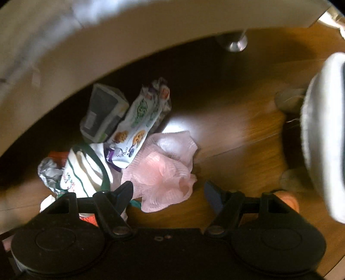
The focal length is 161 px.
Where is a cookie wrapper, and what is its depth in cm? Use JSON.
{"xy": [140, 125], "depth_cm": 29.3}
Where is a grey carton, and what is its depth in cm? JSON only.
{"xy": [103, 114], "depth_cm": 29.3}
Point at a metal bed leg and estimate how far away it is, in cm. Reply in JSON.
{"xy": [237, 43], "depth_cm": 28.8}
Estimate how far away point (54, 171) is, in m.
0.284
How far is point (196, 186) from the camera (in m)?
0.330
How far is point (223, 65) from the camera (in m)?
0.309
